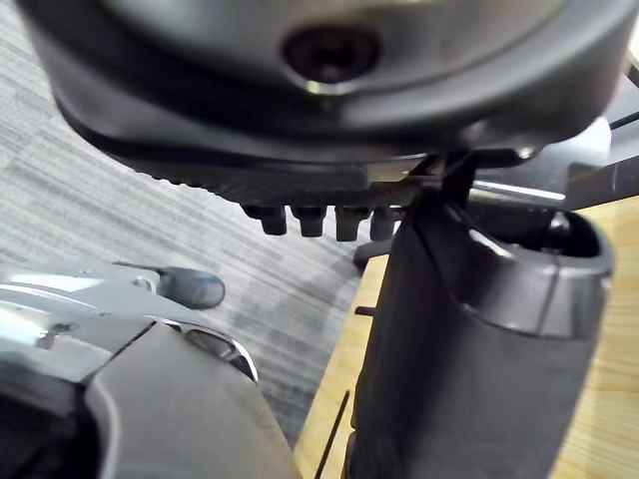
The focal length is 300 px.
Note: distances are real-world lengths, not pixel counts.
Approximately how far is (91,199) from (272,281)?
33.6 centimetres

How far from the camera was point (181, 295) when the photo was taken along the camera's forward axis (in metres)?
0.499

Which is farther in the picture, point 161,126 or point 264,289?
point 264,289

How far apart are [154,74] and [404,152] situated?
0.038m

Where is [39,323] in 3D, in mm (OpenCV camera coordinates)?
(-106, 24, 108)

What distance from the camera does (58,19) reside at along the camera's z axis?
0.035 meters

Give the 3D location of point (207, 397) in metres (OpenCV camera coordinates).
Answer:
(-0.039, 0.043, 0.093)

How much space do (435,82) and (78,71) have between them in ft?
0.160

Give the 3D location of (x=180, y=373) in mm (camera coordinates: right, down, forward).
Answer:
(-48, 37, 94)

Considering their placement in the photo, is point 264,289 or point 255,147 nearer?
point 255,147

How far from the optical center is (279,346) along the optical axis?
595 mm

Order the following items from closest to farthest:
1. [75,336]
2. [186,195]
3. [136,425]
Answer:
[136,425]
[75,336]
[186,195]

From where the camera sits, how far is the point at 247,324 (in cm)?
57.5

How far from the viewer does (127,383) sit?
0.076 meters

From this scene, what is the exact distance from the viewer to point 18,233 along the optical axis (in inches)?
18.43

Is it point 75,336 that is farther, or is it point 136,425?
point 75,336

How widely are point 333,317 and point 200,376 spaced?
548 mm

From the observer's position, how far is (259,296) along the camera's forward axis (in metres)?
0.587

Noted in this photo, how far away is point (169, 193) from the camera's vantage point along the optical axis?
544 millimetres

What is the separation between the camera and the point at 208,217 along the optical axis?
563mm

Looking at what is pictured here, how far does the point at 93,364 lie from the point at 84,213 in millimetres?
557

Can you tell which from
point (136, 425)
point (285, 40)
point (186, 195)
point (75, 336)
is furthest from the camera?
point (186, 195)

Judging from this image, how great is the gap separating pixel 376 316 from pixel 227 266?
541 mm
